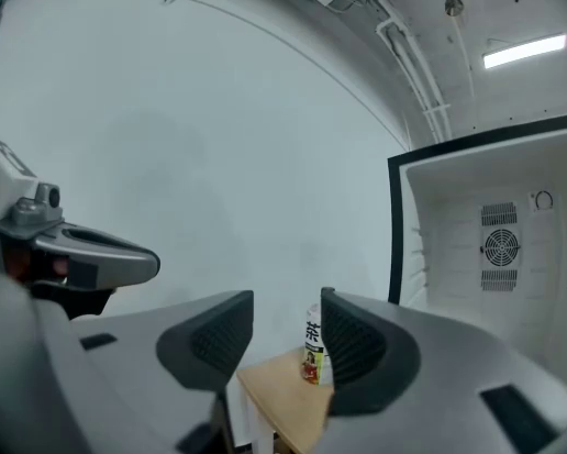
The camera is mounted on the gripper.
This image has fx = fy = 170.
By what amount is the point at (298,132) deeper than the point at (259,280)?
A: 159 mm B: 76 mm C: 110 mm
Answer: C
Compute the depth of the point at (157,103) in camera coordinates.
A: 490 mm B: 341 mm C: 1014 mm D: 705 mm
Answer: B
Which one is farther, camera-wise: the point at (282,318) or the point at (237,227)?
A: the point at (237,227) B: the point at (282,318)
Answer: B
